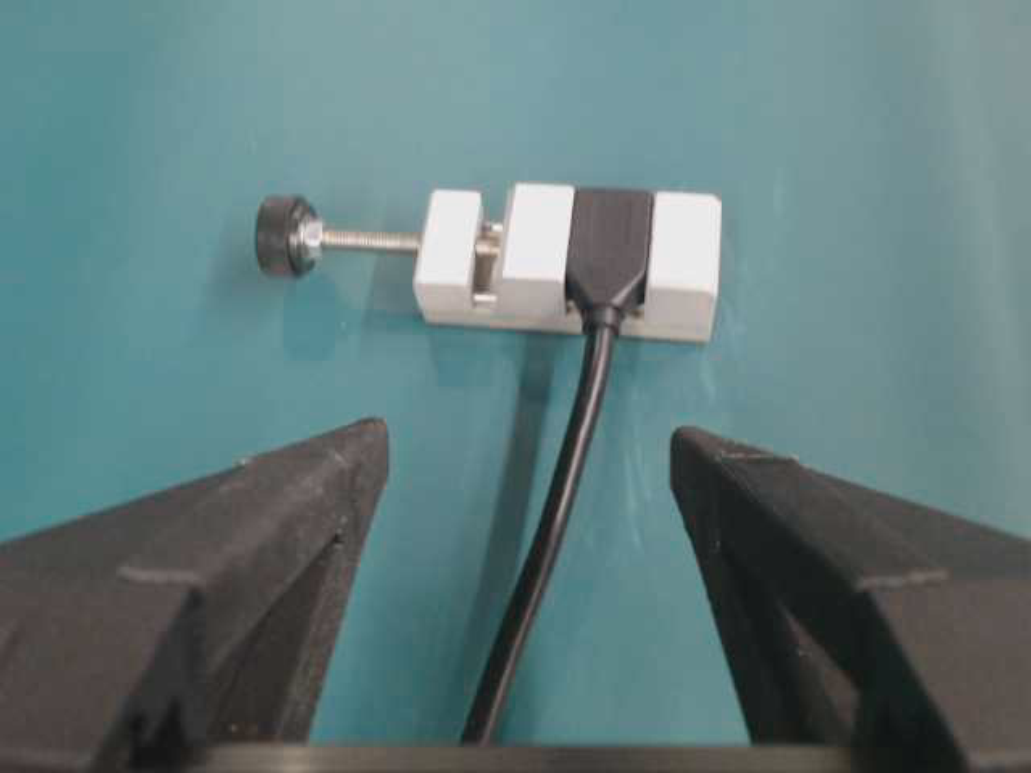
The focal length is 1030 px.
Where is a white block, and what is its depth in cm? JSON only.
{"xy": [445, 258], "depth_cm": 22.3}
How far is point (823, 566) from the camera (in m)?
0.102
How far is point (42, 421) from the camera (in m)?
0.232
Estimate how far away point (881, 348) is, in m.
0.227
